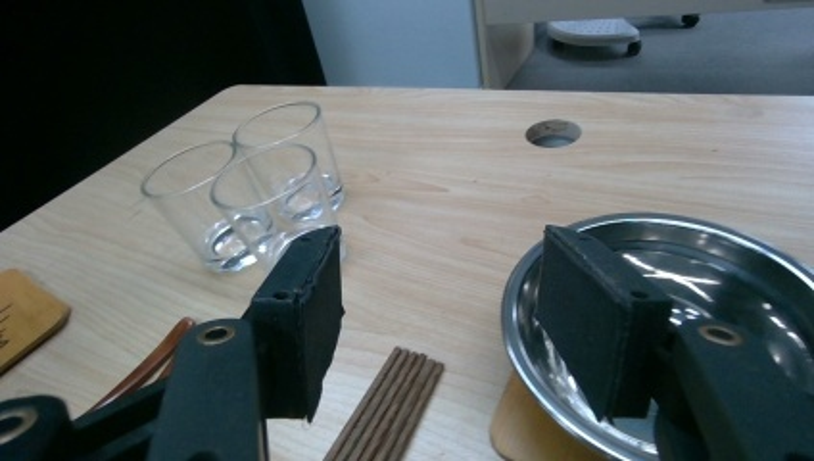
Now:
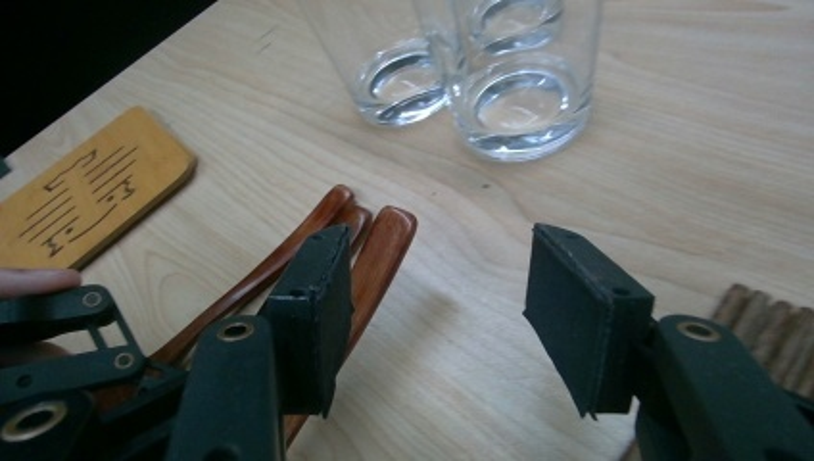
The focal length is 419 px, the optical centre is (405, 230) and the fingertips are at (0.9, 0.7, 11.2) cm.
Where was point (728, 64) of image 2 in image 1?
[417, 223]
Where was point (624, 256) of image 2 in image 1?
[351, 340]
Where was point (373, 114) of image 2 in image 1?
[217, 265]
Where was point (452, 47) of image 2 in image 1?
[259, 219]
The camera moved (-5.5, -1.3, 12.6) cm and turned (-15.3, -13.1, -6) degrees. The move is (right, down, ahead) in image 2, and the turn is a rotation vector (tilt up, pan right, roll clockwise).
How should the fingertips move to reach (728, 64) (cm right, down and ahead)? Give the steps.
Same point in image 1: (417, 223)
Lens distortion: small
Corrected for the turn = (417, 223) rotated by (15.3, 13.1, 6) degrees = (525, 112)
Shift in x = 525 - 728 = -203 px
Pixels from centre = 525 - 405 = 120 px
Depth = (focal length * move right - pixels from centre * move ahead) / shift = (419 * (-5.5) - 120 * 12.6) / (-203) = (-2304.5 - 1512) / (-203) = -3816.5 / (-203) = 18.8 cm
Right of the camera ≈ 14.7 cm
Down from the camera ≈ -7.6 cm
Offset = (right, down, depth) - fingertips = (14.7, -7.6, 18.8) - (0.9, 0.7, 11.2) = (13.8, -8.3, 7.6) cm
Between the fingers? no
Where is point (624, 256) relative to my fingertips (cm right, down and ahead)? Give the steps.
Same point in image 1: (351, 340)
Lens distortion: small
Corrected for the turn = (351, 340) rotated by (15.3, 13.1, 6) degrees = (443, 224)
Shift in x = 443 - 624 = -181 px
Pixels from centre = 443 - 405 = 38 px
Depth = (focal length * move right - pixels from centre * move ahead) / shift = (419 * (-5.5) - 38 * 12.6) / (-181) = (-2304.5 - 478.8) / (-181) = -2783.3 / (-181) = 15.4 cm
Right of the camera = (x - centre x) * depth / focal length = (624 - 405) * 15.4 / 419 = 8.0 cm
Down from the camera = (y - centre y) * depth / focal length = (256 - 230) * 15.4 / 419 = 1.0 cm
Offset = (right, down, depth) - fingertips = (8.0, 1.0, 15.4) - (0.9, 0.7, 11.2) = (7.1, 0.3, 4.2) cm
Between the fingers? no
